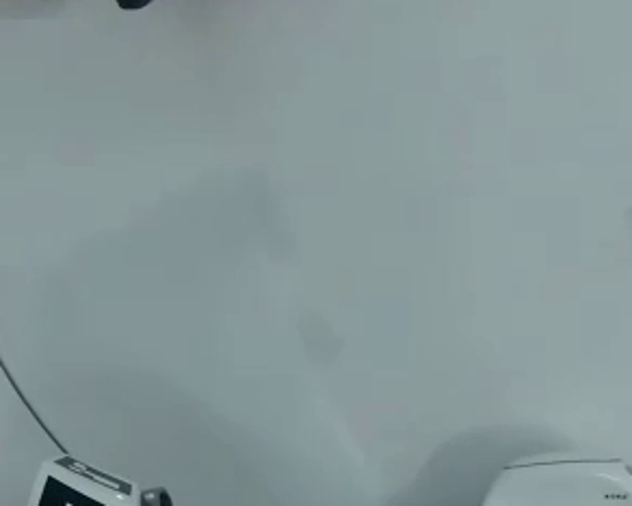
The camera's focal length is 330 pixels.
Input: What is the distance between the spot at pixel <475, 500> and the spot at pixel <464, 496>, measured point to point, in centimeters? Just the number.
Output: 4
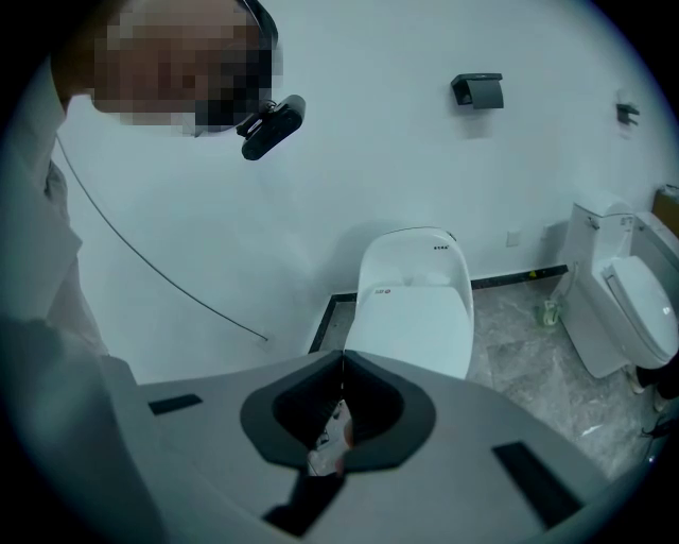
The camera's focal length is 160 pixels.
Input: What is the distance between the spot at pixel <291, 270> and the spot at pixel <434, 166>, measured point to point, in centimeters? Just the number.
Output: 91
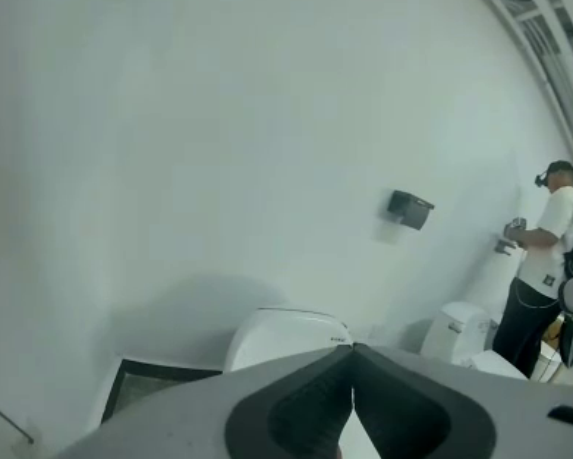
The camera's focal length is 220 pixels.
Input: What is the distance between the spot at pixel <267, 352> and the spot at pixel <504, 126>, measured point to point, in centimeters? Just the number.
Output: 174
